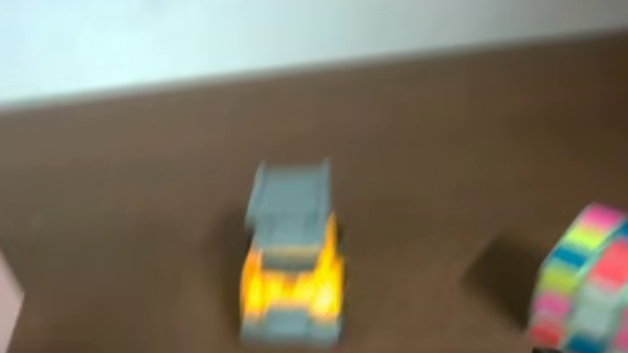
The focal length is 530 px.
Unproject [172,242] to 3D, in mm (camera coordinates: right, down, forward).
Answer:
(-108, 50, 390)

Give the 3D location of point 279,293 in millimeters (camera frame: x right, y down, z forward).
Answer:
(-20, 65, 291)

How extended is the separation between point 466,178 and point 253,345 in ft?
0.746

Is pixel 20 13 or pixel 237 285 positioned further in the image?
pixel 20 13

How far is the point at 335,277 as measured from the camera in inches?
11.86

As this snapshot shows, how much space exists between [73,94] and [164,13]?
0.152 meters

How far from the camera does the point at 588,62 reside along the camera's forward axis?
607 millimetres

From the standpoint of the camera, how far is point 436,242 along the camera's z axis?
38.2 cm

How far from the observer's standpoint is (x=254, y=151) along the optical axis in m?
0.489

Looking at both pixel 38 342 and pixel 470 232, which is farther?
pixel 470 232

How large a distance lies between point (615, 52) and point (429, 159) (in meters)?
0.303

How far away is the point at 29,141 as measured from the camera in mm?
522

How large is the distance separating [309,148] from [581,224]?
24.0cm

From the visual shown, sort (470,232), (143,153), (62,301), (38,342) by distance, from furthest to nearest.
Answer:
(143,153) > (470,232) > (62,301) > (38,342)

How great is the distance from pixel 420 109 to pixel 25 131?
0.419 metres

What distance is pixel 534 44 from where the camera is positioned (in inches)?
25.65

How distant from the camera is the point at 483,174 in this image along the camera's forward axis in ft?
1.468

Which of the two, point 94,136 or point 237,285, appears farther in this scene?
point 94,136

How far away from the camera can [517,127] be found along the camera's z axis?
0.504 metres

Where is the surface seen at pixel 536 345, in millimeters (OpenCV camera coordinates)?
(124, 96, 313)

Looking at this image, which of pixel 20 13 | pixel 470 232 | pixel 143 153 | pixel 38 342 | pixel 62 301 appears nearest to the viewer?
pixel 38 342

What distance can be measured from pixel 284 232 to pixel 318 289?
3.8 centimetres

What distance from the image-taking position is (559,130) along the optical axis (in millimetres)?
496
